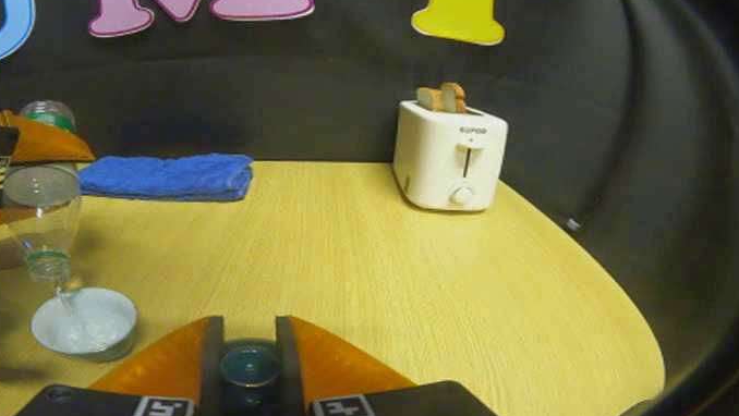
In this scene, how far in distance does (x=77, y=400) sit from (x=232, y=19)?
59.7 centimetres

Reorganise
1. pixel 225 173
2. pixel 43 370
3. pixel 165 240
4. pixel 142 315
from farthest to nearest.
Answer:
pixel 225 173 → pixel 165 240 → pixel 142 315 → pixel 43 370

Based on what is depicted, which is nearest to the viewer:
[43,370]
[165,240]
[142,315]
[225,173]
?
[43,370]

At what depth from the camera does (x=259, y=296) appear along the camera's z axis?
0.311 meters

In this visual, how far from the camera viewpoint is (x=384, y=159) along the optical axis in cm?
72.0

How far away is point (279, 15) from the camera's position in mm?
476

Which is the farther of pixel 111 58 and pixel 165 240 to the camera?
pixel 111 58

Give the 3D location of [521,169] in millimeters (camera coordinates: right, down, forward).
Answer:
(362, -93, 757)

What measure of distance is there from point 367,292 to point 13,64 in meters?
0.804

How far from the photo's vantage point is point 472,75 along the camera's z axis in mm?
606

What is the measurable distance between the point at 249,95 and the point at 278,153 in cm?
14.8

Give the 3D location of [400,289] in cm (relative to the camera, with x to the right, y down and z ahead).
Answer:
(3.5, 9.1, 34.7)

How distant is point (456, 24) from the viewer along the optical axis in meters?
0.537

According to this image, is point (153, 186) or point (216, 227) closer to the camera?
point (216, 227)

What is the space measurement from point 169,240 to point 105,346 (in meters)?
0.232

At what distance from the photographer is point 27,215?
0.442ft

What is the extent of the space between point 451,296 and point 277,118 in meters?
0.470

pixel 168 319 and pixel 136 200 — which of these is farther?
pixel 136 200

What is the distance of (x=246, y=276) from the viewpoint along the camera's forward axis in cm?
33.8

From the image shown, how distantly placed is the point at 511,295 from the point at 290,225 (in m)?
0.294

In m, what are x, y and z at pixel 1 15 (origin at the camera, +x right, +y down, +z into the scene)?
(-0.653, -0.445, 0.277)

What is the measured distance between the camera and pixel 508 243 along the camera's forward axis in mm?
449

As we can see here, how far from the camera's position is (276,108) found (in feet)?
1.959
